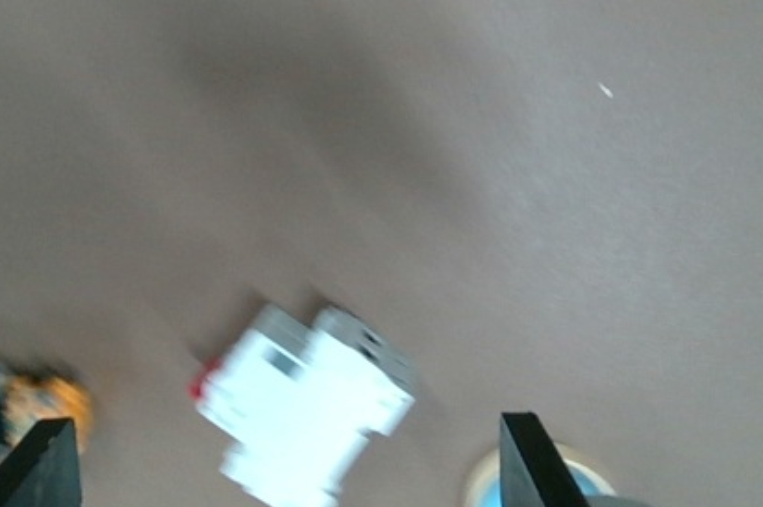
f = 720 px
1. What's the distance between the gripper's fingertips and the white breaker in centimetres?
~12.8 centimetres
